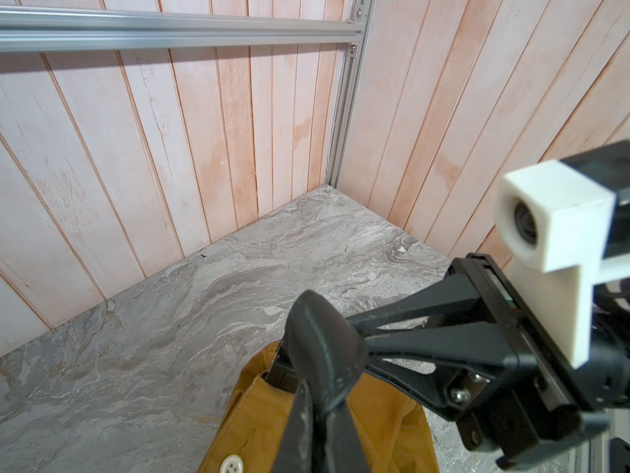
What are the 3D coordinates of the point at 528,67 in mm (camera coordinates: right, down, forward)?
(373, -275, 462)

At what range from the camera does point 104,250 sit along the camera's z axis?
0.425 meters

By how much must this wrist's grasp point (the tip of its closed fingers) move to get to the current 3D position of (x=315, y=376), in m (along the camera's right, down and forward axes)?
(-0.001, -0.008, -0.006)

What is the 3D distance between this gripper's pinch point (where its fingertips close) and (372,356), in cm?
5.3

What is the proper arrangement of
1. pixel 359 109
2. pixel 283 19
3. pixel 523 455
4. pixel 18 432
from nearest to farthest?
pixel 523 455 < pixel 18 432 < pixel 283 19 < pixel 359 109

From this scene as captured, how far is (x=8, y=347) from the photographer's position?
0.383 meters

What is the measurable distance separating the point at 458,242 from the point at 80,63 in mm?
753

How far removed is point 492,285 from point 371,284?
16.15 inches

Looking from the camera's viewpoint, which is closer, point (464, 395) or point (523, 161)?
point (464, 395)

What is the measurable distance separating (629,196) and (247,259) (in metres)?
0.542

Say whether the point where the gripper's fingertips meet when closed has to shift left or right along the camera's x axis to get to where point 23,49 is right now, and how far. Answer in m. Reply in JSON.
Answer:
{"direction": "left", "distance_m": 0.271}

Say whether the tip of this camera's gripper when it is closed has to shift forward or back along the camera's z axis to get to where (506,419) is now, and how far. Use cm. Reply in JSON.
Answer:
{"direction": "forward", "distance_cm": 3.4}

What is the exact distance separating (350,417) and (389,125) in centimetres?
67.8

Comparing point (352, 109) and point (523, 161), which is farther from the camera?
point (352, 109)

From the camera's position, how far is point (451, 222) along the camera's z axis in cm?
65.6

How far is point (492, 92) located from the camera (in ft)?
1.660

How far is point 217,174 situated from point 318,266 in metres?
0.268

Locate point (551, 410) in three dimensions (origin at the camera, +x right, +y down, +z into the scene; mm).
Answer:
(106, 73, 115)

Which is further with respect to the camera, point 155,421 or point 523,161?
point 523,161

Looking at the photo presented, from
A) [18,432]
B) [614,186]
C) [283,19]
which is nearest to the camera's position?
[614,186]

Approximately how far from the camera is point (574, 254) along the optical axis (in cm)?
9.6

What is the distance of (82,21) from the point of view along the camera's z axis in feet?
0.906

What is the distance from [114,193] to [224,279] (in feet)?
0.723

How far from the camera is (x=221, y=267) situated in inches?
21.27

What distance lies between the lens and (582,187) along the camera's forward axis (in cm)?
9.1

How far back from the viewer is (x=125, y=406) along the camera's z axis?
1.185ft

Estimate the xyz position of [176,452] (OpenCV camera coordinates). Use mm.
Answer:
(-176, 257, 333)
